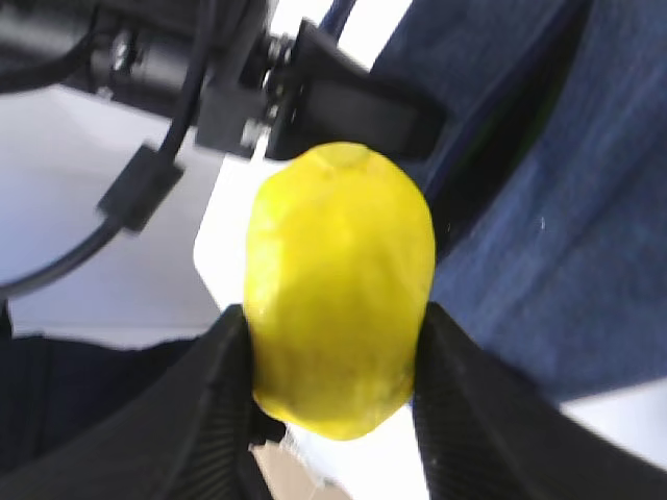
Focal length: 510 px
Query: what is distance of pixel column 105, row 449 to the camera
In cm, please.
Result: approximately 6.6 centimetres
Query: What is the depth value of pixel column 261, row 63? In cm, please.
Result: approximately 21.5 centimetres
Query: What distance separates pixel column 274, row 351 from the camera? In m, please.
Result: approximately 0.102 metres
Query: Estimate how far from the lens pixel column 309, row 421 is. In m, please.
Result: approximately 0.106 metres
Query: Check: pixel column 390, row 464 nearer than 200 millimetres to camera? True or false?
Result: false
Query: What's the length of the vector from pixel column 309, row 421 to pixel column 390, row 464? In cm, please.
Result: approximately 35.5 centimetres
